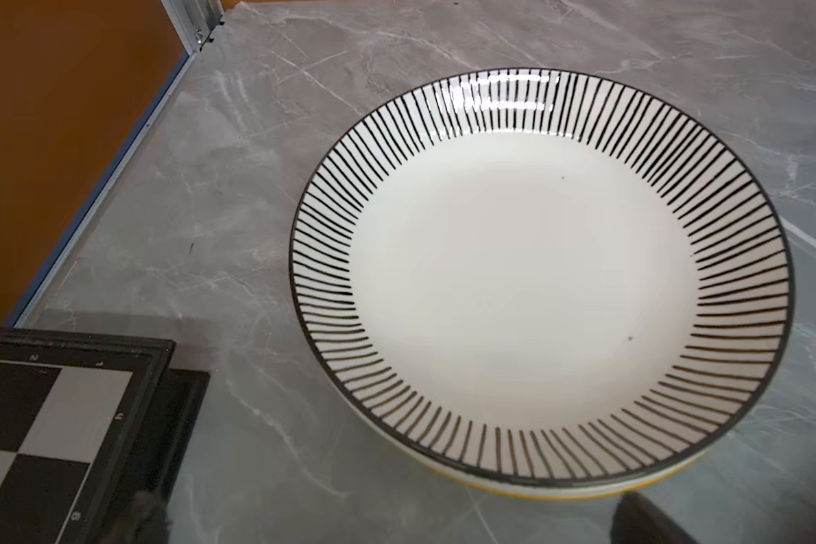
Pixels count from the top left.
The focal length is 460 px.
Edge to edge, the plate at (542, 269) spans 187 mm.
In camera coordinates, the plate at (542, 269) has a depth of 222 mm.
